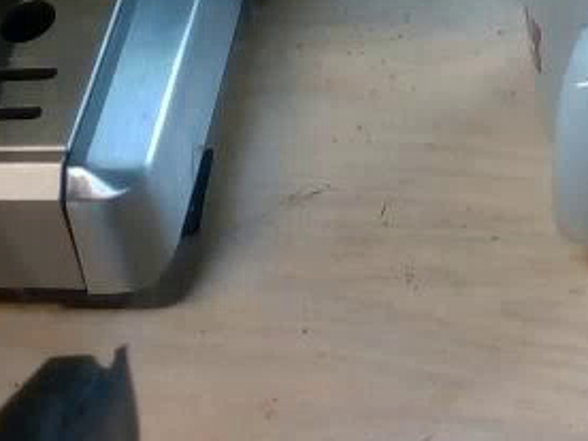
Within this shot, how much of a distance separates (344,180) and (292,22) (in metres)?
0.080

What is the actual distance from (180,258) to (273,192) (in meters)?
0.038

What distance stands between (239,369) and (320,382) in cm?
2.6

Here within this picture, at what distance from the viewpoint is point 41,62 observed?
1.336ft

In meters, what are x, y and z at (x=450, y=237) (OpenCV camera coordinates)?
(0.049, 0.005, 0.404)

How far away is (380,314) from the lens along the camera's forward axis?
1.290ft

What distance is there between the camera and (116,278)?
1.304 ft

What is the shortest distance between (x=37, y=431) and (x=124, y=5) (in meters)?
0.327

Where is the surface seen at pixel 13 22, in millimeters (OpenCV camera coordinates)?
(-91, -65, 427)

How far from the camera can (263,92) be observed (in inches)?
18.06

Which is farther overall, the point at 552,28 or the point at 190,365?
the point at 190,365

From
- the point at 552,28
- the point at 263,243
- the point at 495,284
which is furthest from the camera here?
the point at 263,243

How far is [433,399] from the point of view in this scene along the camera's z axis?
1.223 ft

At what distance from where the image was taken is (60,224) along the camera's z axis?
384mm

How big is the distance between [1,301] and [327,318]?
0.109m

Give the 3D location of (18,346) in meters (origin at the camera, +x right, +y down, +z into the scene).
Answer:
(-0.086, 0.039, 0.416)

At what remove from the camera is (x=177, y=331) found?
0.406 metres

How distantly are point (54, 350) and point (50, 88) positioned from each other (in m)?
0.081

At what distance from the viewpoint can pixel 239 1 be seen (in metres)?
0.458

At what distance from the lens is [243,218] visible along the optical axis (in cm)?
42.7

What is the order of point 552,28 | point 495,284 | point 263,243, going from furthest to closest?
point 263,243 → point 495,284 → point 552,28
